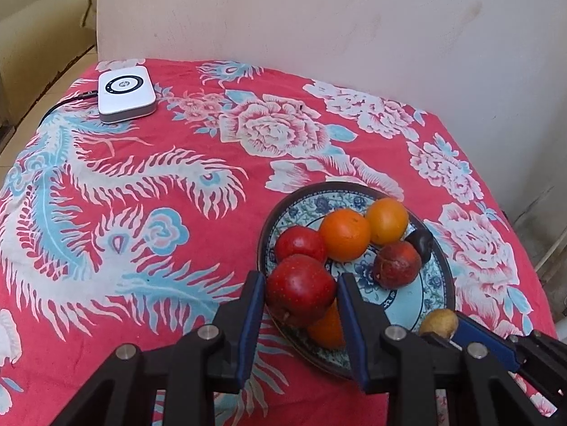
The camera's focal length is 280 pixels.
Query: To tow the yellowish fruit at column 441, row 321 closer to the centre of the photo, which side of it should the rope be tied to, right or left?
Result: Left
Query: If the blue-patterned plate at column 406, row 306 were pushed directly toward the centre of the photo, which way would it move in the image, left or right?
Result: Left
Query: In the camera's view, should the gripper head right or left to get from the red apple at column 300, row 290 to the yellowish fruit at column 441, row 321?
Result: Right
